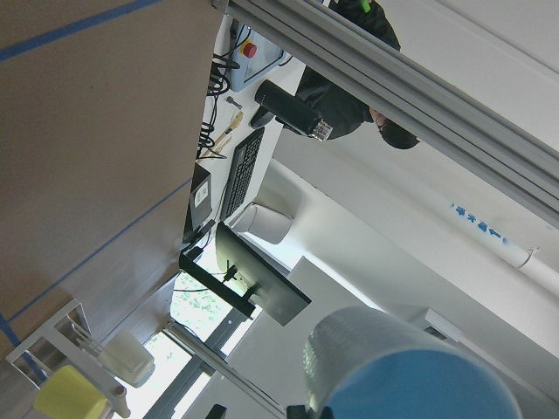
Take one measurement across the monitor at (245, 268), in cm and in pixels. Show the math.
True size ≈ 31.1 cm
Edges: (215, 241), (296, 313)
Size in pixels = √((296 - 215)² + (313 - 241)²) = 108 px
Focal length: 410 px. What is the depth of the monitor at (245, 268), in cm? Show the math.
Depth = focal length · true size / size in pixels = 410 · 31.1 / 108 = 118.1 cm
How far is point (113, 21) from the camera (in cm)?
40.0
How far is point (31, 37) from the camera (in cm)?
33.5
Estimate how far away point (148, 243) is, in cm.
82.8
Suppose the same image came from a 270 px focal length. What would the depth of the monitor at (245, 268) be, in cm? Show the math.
Depth = focal length · true size / size in pixels = 270 · 31.1 / 108 = 77.8 cm
